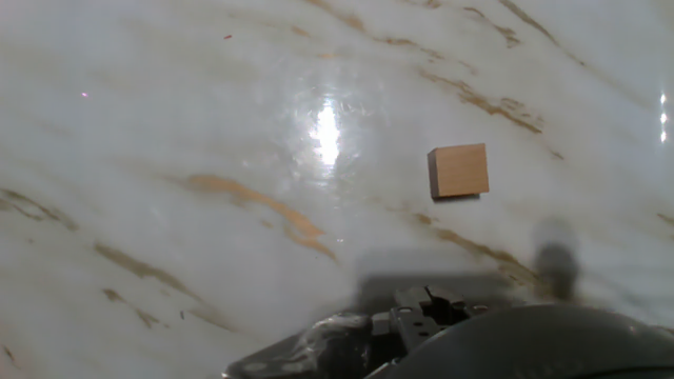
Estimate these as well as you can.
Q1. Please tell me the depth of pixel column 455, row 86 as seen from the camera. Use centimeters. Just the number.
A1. 31.5

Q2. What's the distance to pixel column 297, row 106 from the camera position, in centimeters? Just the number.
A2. 31.5

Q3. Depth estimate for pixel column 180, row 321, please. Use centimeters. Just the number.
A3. 30.9

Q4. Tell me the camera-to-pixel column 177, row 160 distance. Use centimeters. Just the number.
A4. 31.4

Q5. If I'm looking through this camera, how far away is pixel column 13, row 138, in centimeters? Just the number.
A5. 31.3

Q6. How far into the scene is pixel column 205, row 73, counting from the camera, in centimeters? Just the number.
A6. 31.5

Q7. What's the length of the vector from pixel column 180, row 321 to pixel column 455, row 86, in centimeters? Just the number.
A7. 23.6

